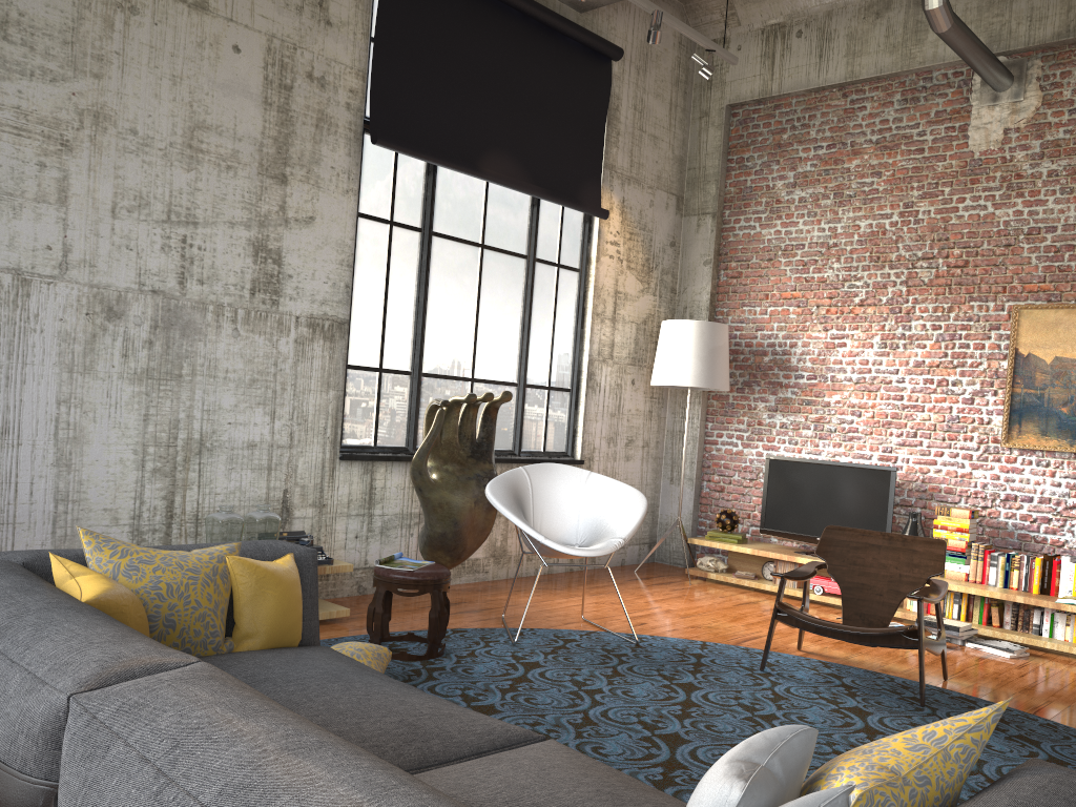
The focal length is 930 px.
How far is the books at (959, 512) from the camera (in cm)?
702.9
